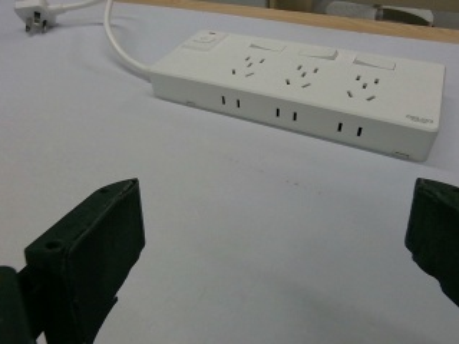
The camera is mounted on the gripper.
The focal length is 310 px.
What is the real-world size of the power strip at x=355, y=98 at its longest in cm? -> 20.8 cm
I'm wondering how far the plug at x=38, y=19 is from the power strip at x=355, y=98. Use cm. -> 39.7 cm
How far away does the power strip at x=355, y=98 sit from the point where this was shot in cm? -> 20.5 cm
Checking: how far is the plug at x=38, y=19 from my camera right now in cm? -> 38.0 cm
